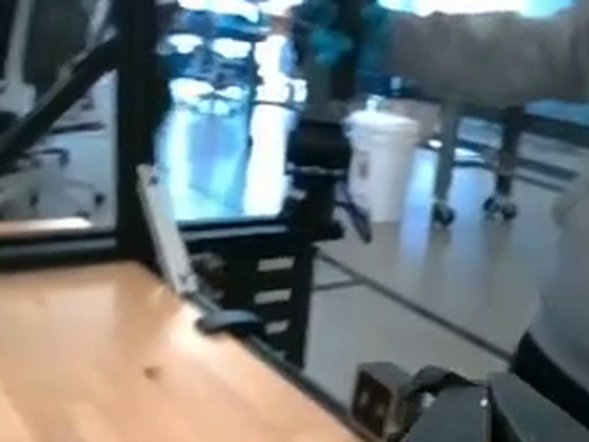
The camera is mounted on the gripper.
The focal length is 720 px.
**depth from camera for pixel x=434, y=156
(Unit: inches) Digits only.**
178.0

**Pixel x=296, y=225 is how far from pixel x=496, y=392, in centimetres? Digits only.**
84.9

